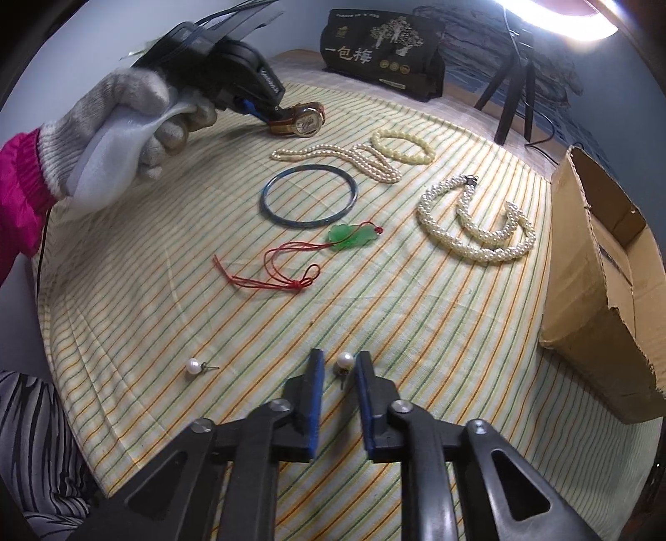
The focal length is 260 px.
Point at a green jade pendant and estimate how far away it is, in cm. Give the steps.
Position in the image: (354, 237)
Edges: (324, 239), (376, 231)
Apparent size = sqrt((376 - 324)^2 + (239 - 231)^2) = 53 px
Physical size: about 3.4 cm
Distance = focal length * physical size / apparent size = 260 * 3.4 / 53 = 16.7 cm
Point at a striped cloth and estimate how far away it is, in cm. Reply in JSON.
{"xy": [167, 291], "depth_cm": 14.4}
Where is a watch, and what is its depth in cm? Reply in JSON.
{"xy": [306, 121], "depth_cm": 21.5}
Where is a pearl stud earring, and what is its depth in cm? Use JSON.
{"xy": [346, 360], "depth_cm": 12.3}
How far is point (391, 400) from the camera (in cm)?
7.8
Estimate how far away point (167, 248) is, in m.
0.160
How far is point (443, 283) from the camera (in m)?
0.145
